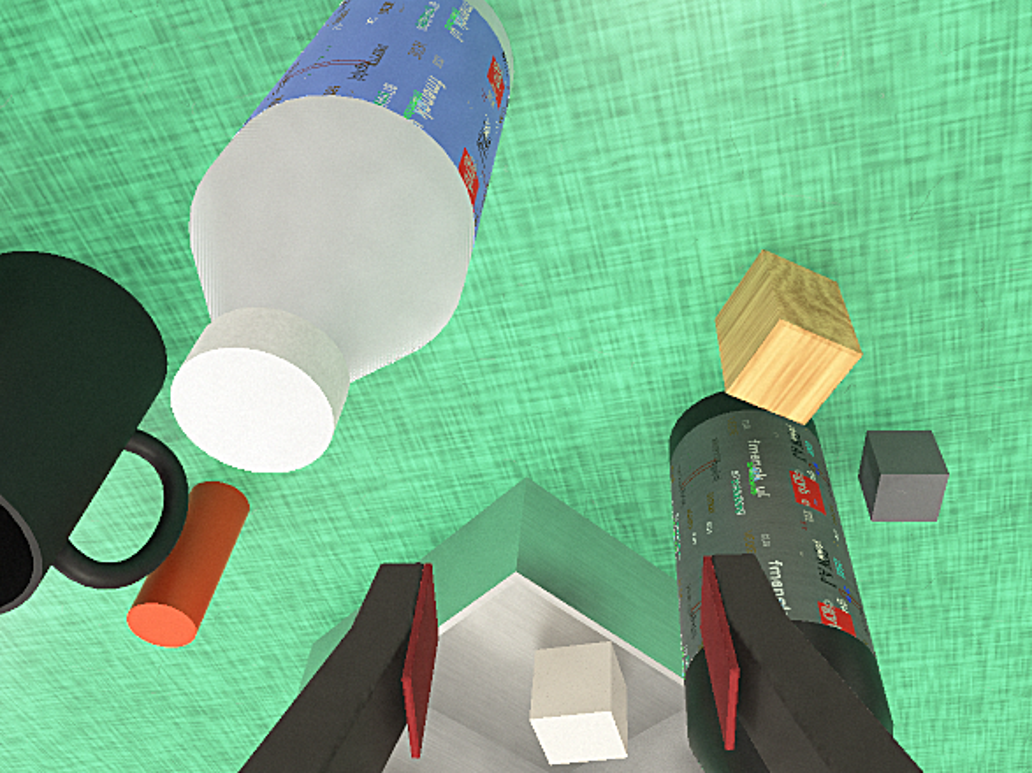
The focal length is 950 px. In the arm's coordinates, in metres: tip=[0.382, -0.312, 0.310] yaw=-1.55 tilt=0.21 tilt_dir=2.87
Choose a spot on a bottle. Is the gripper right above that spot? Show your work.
Bottle: pixel (343, 216)
Where the gripper would land: (592, 121)
Gap right in the image: about -0.048 m
Gap up in the image: about 0.040 m (measured parallel to the ground, though from here the point appears below the landing spot)
Image right, in the arm's axes = (cos(yaw), sin(yaw)) = (cos(-1.55), sin(-1.55)) = (0.021, -1.000)
Image up, in the arm's axes = (-sin(yaw), cos(yaw)) = (1.000, 0.021)
Move = gap right * image right + gap up * image up = -0.048 * (0.021, -1.000) + 0.040 * (1.000, 0.021) = (0.039, 0.049) m
Target = tip + move = (0.382, -0.312) + (0.039, 0.049) = (0.421, -0.263) m
Distance to move = sqrt(0.039^2 + 0.049^2) = 0.063 m
Lined up (within 0.02 m)? 0.063 >= 0.02, so no
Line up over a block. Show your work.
Block: pixel (784, 338)
Where the gripper would land: (592, 121)
Gap right in the image: about 0.067 m
Gap up in the image: about -0.057 m
Image right, in the arm's axes = (cos(yaw), sin(yaw)) = (cos(-1.55), sin(-1.55)) = (0.021, -1.000)
Image up, in the arm's axes = (-sin(yaw), cos(yaw)) = (1.000, 0.021)
Move = gap right * image right + gap up * image up = 0.067 * (0.021, -1.000) + (-0.057) * (1.000, 0.021) = (-0.056, -0.068) m
Target = tip + move = (0.382, -0.312) + (-0.056, -0.068) = (0.326, -0.380) m
Distance to move = sqrt((-0.056)^2 + (-0.068)^2) = 0.088 m
Lined up to begin with (within 0.02 m)? 0.088 >= 0.02, so no
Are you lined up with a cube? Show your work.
Cube: pixel (579, 703)
Where the gripper would land: (592, 121)
Gap right in the image: about -0.007 m
Gap up in the image: about -0.291 m
Image right, in the arm's axes = (cos(yaw), sin(yaw)) = (cos(-1.55), sin(-1.55)) = (0.021, -1.000)
Image up, in the arm's axes = (-sin(yaw), cos(yaw)) = (1.000, 0.021)
Move = gap right * image right + gap up * image up = -0.007 * (0.021, -1.000) + (-0.291) * (1.000, 0.021) = (-0.291, 0.001) m
Target = tip + move = (0.382, -0.312) + (-0.291, 0.001) = (0.091, -0.311) m
Distance to move = sqrt((-0.291)^2 + 0.001^2) = 0.291 m
Lined up (within 0.02 m)? 0.291 >= 0.02, so no
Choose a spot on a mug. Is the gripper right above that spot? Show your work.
Mug: pixel (74, 420)
Where the gripper would land: (592, 121)
Gap right in the image: about -0.184 m
Gap up in the image: about -0.084 m
Image right, in the arm's axes = (cos(yaw), sin(yaw)) = (cos(-1.55), sin(-1.55)) = (0.021, -1.000)
Image up, in the arm's axes = (-sin(yaw), cos(yaw)) = (1.000, 0.021)
Move = gap right * image right + gap up * image up = -0.184 * (0.021, -1.000) + (-0.084) * (1.000, 0.021) = (-0.088, 0.182) m
Target = tip + move = (0.382, -0.312) + (-0.088, 0.182) = (0.294, -0.130) m
Distance to move = sqrt((-0.088)^2 + 0.182^2) = 0.202 m
Lined up (within 0.02 m)? 0.202 >= 0.02, so no
